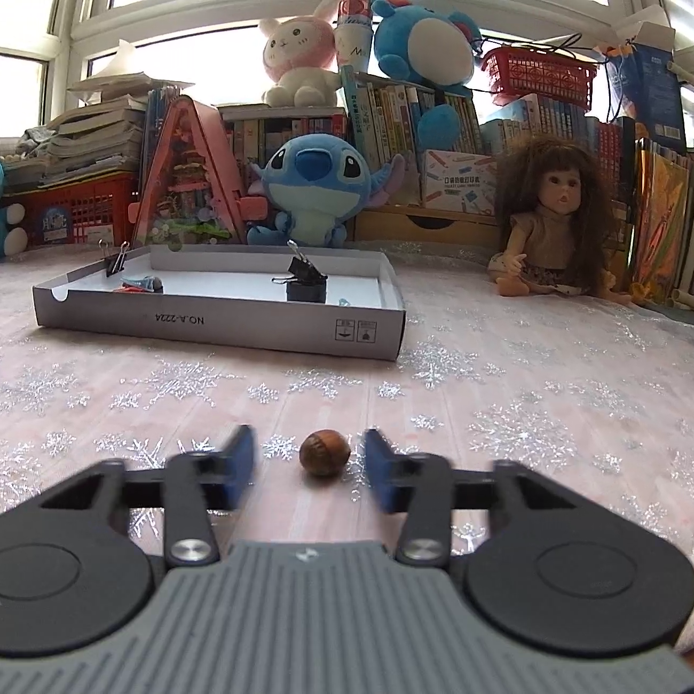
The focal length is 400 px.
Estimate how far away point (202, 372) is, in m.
0.24
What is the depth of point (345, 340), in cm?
26.0
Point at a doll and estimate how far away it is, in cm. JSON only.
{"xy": [554, 214], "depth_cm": 45.2}
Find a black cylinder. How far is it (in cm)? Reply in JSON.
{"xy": [306, 281], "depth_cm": 32.3}
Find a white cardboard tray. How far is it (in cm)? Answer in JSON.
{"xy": [218, 321], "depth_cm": 26.6}
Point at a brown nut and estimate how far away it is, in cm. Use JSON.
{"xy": [324, 452], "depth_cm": 15.7}
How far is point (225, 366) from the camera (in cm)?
24.6
